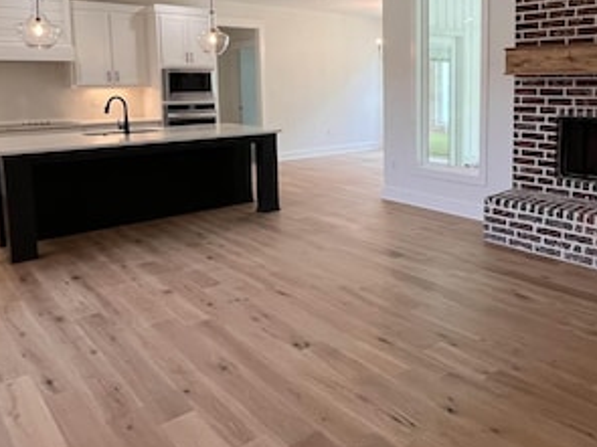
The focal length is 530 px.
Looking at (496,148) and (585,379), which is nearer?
(585,379)

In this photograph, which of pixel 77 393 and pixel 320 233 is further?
pixel 320 233

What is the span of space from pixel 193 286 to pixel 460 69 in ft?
10.7

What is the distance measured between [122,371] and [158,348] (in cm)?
22

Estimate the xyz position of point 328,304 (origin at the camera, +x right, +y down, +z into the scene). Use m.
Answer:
(0.22, 0.47, 3.36)

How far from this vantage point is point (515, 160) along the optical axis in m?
4.34

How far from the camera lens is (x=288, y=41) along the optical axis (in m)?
8.80

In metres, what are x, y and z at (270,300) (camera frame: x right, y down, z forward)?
(-0.13, 0.44, 3.49)

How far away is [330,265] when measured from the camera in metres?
4.00

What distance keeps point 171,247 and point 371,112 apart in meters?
6.40

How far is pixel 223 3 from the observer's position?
8.03 metres

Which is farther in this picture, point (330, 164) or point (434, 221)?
point (330, 164)

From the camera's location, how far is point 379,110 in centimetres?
1026

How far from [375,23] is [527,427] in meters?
8.91

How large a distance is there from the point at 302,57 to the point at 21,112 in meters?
4.11

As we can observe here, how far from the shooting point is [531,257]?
3.84m

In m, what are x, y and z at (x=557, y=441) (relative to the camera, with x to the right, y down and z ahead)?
(0.99, 0.82, 1.99)

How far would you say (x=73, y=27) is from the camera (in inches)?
272

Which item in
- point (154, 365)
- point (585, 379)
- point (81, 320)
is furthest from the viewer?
point (81, 320)

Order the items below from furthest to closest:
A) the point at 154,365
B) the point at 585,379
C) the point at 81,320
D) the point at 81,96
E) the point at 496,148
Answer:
the point at 81,96
the point at 496,148
the point at 81,320
the point at 154,365
the point at 585,379

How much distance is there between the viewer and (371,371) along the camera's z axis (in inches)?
103

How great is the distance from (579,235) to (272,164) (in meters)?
3.15

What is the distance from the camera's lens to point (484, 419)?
2.17 m
